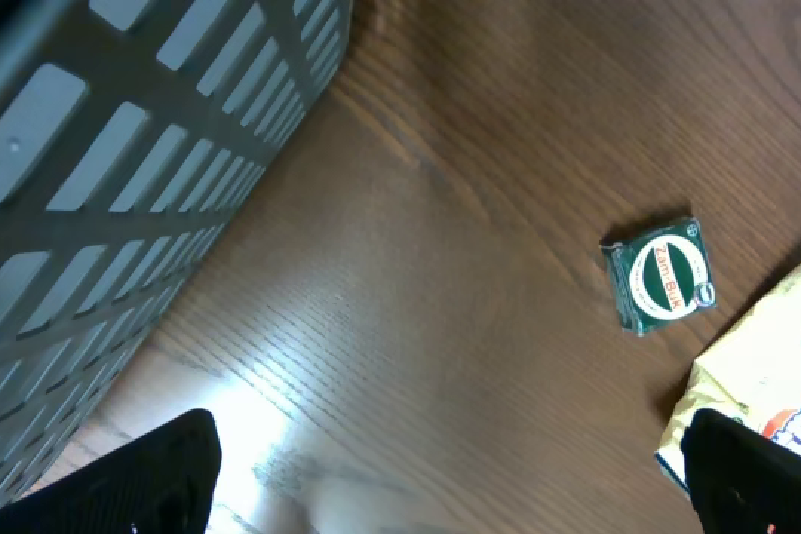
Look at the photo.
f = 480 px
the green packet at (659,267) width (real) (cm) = 6.3
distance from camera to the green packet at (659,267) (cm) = 31.5
